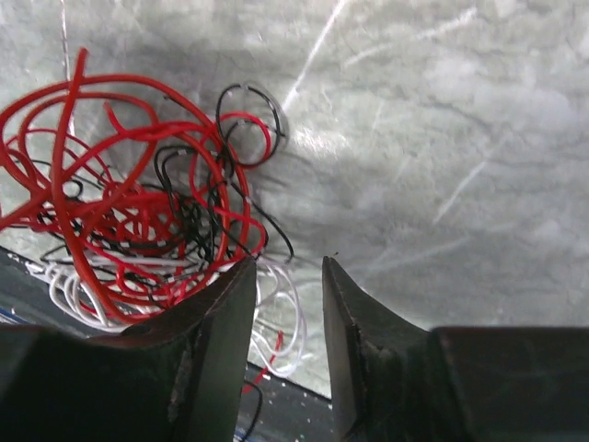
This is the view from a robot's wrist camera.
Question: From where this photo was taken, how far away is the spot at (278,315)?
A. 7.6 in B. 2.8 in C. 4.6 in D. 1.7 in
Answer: A

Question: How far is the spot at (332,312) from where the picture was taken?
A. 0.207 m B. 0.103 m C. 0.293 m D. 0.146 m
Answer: B

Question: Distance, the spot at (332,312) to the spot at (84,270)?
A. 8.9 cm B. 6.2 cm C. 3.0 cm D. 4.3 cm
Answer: A

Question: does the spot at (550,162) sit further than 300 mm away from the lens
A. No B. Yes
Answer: A

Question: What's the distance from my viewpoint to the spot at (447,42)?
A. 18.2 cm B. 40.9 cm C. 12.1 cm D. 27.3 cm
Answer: C

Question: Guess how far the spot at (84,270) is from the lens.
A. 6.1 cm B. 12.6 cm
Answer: B

